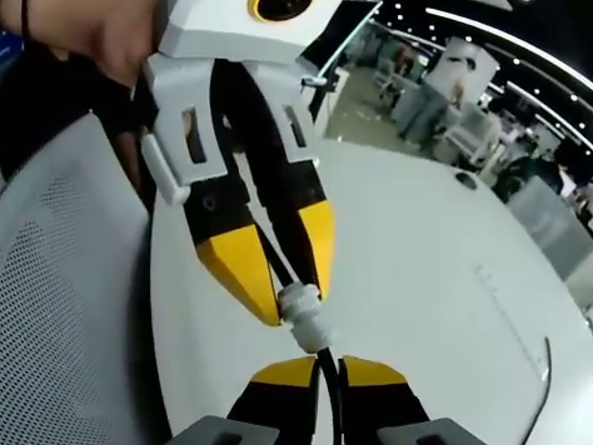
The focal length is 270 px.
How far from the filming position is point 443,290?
38.5cm

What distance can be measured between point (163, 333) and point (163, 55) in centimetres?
24.0

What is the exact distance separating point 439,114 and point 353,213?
3.37 meters

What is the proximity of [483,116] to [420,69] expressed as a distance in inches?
93.13

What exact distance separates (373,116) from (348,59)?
1.96m

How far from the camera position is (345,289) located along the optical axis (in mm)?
335

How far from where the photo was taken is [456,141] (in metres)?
2.54

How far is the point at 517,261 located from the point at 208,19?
84.4 centimetres

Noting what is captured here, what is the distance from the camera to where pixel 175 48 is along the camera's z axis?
0.274 feet

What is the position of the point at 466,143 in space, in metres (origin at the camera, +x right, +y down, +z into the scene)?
(1.880, -0.917, 2.440)

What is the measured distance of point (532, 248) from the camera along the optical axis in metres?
0.68

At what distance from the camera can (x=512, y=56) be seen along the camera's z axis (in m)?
3.03

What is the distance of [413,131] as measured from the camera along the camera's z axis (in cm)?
325.4

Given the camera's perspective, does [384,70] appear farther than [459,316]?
Yes

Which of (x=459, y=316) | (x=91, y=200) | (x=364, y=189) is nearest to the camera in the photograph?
(x=91, y=200)

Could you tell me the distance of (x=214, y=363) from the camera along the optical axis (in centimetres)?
22.1

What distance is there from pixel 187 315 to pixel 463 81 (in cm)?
368.8

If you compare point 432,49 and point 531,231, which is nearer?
point 531,231

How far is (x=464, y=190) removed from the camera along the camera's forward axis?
77.4cm

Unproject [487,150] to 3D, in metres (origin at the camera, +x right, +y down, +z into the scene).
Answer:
(2.185, -0.863, 2.409)

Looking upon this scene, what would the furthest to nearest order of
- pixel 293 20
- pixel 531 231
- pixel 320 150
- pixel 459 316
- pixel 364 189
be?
pixel 531 231 → pixel 320 150 → pixel 364 189 → pixel 459 316 → pixel 293 20

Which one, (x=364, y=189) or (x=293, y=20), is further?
(x=364, y=189)

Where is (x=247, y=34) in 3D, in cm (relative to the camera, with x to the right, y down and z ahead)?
(-2.4, -8.3, 9.4)
